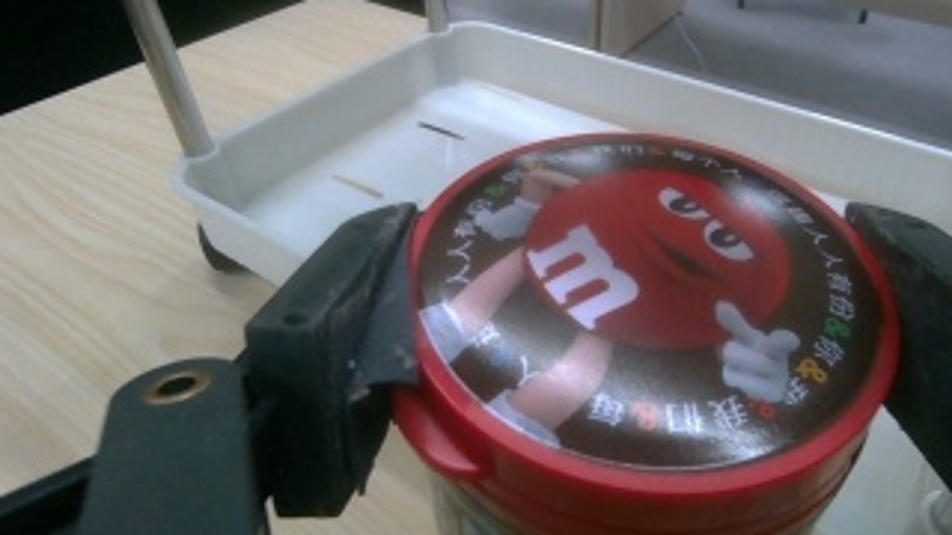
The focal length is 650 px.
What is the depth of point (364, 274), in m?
0.076
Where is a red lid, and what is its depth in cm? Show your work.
Pixel: (661, 334)
Edges: (420, 315), (894, 358)
Size in the image = √((894 − 420)² + (358 − 315)²) = 476 px
True size ≈ 5.6 cm
Distance = focal length × true size ÷ size in the image = 650 × 5.6 ÷ 476 = 7.6 cm
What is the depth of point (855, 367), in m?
0.074
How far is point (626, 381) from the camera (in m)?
0.070
